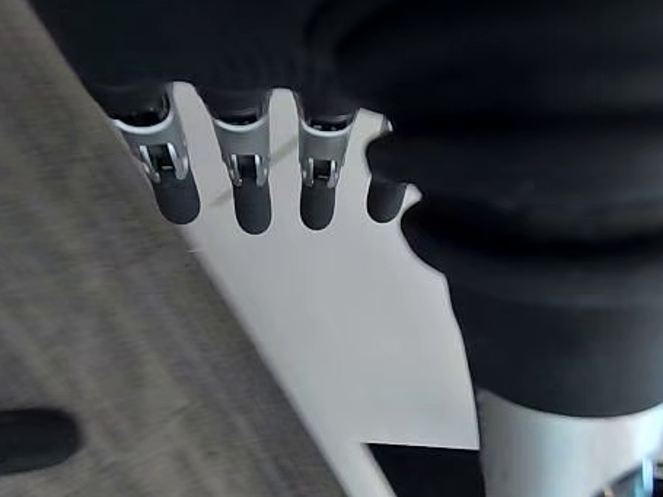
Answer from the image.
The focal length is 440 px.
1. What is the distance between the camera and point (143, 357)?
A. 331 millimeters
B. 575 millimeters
B
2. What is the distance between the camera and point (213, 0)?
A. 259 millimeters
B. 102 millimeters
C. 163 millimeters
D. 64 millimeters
D
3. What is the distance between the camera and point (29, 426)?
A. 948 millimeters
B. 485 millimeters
B
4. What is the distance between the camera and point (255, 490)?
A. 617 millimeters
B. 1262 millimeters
A
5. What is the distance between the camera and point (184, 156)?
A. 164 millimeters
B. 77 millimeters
A
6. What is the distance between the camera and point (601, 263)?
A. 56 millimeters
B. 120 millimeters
A
